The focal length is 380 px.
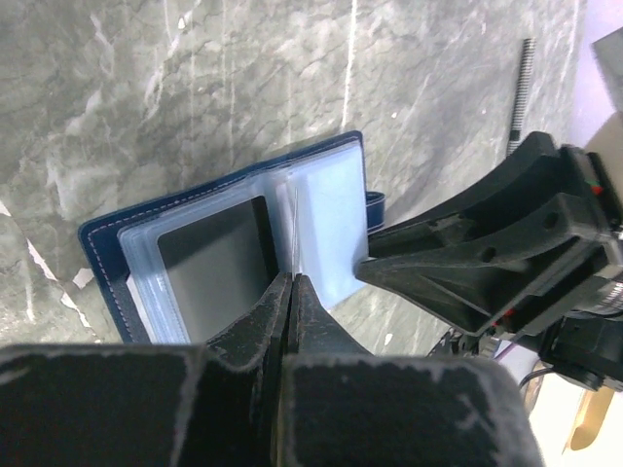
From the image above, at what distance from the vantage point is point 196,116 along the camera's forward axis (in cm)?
16.1

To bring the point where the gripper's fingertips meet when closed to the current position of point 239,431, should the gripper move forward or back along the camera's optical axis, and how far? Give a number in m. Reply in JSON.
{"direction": "back", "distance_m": 0.093}

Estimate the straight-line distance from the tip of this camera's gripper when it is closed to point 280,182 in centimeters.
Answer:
5.9

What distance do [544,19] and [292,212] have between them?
14.48 inches

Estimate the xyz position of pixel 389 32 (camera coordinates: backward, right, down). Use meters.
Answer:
(-0.229, 0.048, -0.123)

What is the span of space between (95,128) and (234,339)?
0.335 ft

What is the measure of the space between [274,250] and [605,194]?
0.514ft

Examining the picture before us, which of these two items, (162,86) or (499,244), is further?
(499,244)

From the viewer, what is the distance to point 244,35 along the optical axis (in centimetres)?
16.7

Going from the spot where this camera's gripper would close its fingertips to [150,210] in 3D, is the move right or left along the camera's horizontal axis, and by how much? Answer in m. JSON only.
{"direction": "left", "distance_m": 0.066}

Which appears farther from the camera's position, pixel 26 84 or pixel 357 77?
pixel 357 77

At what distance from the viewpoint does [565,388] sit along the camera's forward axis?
79.4cm

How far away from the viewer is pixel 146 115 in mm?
147

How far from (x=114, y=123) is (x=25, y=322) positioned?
0.080m

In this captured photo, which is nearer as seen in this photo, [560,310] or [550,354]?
[560,310]

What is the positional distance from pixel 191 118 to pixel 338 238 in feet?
0.342

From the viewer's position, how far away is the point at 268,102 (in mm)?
183

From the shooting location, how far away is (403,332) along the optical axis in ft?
1.112

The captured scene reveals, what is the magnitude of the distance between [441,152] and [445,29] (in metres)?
0.088

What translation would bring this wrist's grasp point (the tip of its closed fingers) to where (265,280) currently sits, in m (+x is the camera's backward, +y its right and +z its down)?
(-0.050, -0.025, 0.004)

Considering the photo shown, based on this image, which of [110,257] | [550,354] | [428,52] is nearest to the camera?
[110,257]

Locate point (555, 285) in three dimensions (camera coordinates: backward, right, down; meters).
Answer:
(-0.187, 0.121, 0.024)

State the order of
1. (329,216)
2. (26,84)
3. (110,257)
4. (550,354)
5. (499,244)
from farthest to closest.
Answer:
(550,354), (329,216), (499,244), (110,257), (26,84)

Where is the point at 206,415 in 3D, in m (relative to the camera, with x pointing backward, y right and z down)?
(-0.039, -0.011, 0.018)

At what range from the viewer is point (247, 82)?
6.83 inches

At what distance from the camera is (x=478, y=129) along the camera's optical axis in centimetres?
33.9

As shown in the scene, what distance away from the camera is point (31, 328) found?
5.47 inches
